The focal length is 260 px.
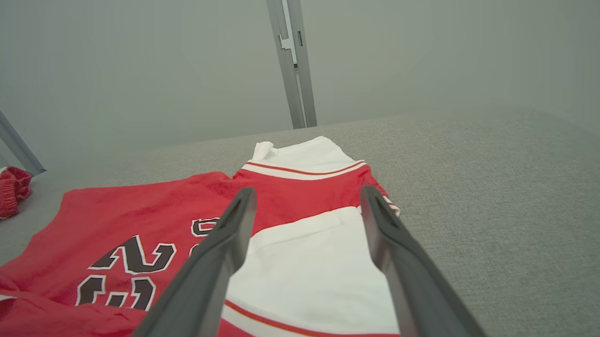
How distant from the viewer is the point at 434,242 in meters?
0.22

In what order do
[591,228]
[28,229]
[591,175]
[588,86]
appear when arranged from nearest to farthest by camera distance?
[591,228] < [591,175] < [28,229] < [588,86]

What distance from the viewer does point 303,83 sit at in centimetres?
73.6

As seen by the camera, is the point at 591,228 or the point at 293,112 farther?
the point at 293,112

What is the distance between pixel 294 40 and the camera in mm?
677

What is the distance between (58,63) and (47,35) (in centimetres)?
7.7

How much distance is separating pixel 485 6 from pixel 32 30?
1.20m

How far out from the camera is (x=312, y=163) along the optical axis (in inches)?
13.44

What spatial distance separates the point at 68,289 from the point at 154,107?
0.69m

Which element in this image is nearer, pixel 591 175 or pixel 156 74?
pixel 591 175

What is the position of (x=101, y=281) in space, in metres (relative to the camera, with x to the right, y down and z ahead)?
(-0.183, 0.104, 0.232)

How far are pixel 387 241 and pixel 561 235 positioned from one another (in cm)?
23.2

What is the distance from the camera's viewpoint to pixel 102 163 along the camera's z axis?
19.78 inches

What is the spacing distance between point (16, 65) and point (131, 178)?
77.2 centimetres

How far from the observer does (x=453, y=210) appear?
0.808 ft

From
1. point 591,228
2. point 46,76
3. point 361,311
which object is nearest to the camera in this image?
point 361,311

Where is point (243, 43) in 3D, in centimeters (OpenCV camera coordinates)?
(-14.8, -32.9, 68.9)

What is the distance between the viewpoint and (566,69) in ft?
2.14

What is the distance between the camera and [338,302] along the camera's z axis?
7.43 inches

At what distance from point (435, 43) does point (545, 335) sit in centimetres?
67.6

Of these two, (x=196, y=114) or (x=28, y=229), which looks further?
(x=196, y=114)

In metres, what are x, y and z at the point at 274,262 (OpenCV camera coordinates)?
(-0.021, 0.079, 0.220)

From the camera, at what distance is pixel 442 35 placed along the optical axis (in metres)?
0.64
